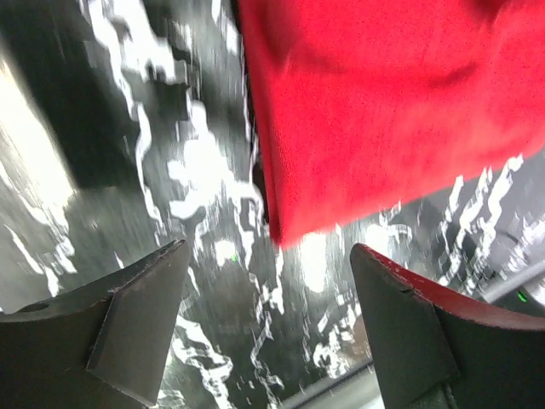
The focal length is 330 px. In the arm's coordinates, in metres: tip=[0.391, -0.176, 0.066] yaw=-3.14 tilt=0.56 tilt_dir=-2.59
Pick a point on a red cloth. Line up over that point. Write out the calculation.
Red cloth: pixel (385, 100)
Going straight down, the gripper lands at: (224, 194)
Error right in the picture ≈ 0.086 m
Error up in the picture ≈ 0.050 m
Picture right, in the arm's axes = (cos(yaw), sin(yaw)) = (cos(-3.14), sin(-3.14)) = (-1.000, -0.002)
Picture up, in the arm's axes = (-sin(yaw), cos(yaw)) = (0.002, -1.000)
Move = error right · picture right + error up · picture up = 0.086 · (-1.000, -0.002) + 0.050 · (0.002, -1.000) = (-0.086, -0.050) m
Goal = tip + move = (0.391, -0.176) + (-0.086, -0.050) = (0.305, -0.226) m
Length of the move = √((-0.086)² + (-0.050)²) = 0.099 m
Lined up before moving (within 0.02 m)? 0.099 ≥ 0.02, so no
